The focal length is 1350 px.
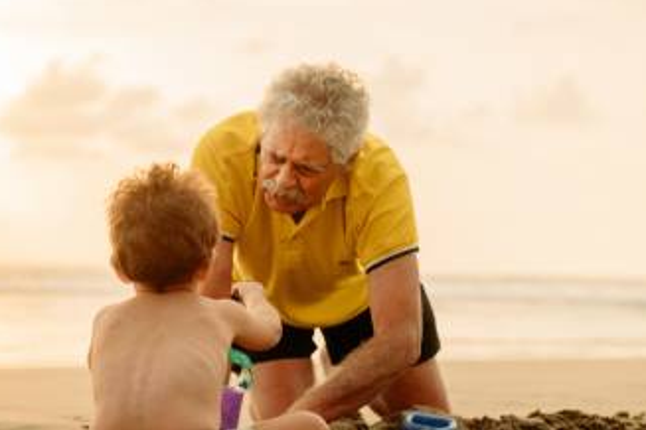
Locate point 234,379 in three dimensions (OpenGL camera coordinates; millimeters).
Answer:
(-497, -922, -7511)

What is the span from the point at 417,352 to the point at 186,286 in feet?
4.09

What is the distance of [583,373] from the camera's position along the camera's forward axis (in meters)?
9.29

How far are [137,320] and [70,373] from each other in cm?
495

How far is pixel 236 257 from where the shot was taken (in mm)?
5648

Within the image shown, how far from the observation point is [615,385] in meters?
8.57

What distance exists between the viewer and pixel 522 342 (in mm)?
13483

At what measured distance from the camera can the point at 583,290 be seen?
26.7m

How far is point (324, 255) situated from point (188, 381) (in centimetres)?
160

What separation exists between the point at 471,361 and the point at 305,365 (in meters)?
4.24

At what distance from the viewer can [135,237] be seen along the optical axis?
3.92 m

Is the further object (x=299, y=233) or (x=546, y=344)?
(x=546, y=344)

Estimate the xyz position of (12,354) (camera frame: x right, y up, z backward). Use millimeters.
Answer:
(-2497, -1121, -10792)

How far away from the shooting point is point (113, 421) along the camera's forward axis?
3.93 metres

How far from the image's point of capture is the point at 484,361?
400 inches

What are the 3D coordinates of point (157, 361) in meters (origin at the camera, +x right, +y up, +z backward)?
(-0.48, -0.43, -3.91)

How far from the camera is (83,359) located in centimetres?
1030

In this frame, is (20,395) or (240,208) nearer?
(240,208)

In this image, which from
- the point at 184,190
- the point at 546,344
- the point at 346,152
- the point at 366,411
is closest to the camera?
the point at 184,190

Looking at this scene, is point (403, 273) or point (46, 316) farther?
point (46, 316)

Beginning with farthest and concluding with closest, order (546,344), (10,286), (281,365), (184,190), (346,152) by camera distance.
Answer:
(10,286) → (546,344) → (281,365) → (346,152) → (184,190)

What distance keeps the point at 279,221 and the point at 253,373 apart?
1067mm

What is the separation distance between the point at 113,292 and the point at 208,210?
56.5 ft
